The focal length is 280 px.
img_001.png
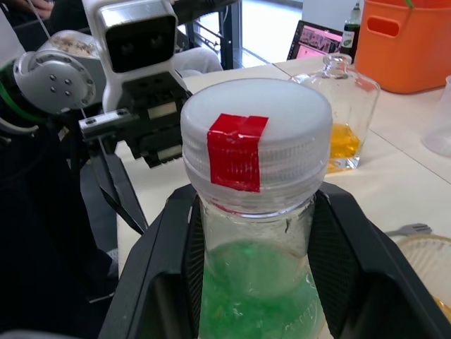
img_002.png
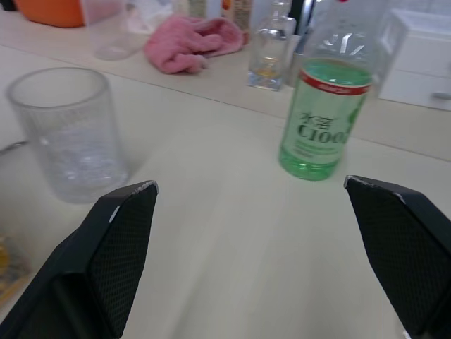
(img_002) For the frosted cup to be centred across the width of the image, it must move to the right.
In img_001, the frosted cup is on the right.
